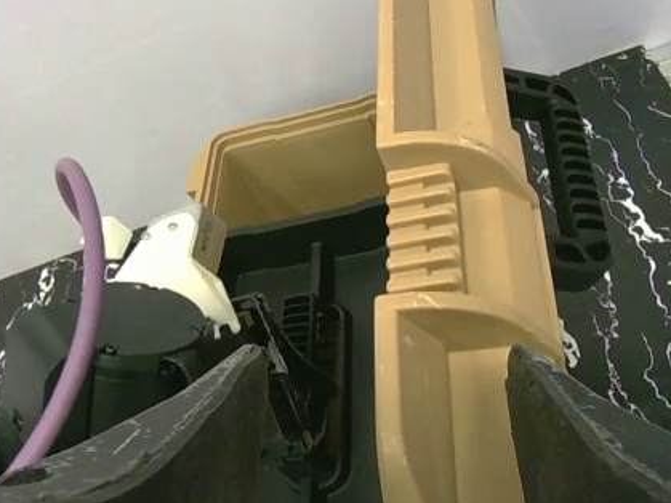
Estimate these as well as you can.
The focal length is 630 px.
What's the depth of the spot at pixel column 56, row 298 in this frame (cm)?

Roughly 86.3 cm from the viewpoint.

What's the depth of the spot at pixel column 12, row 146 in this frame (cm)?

Roughly 75.4 cm from the viewpoint.

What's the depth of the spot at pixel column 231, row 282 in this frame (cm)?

Roughly 56.2 cm from the viewpoint.

